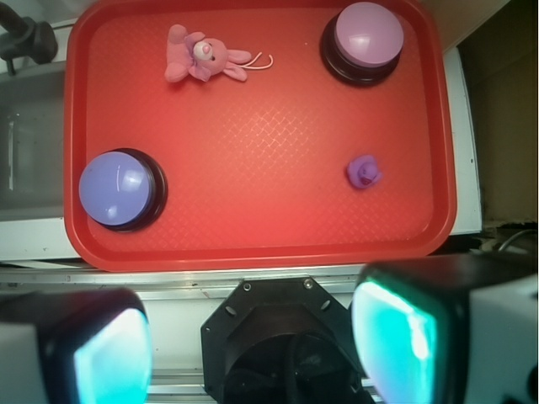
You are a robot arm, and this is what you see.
If this photo were printed as a transparency, would the duck appear on the right or left when viewed face-up? Right
Cutting the print down the middle and keeping only the left piece, would you still have most of the duck? No
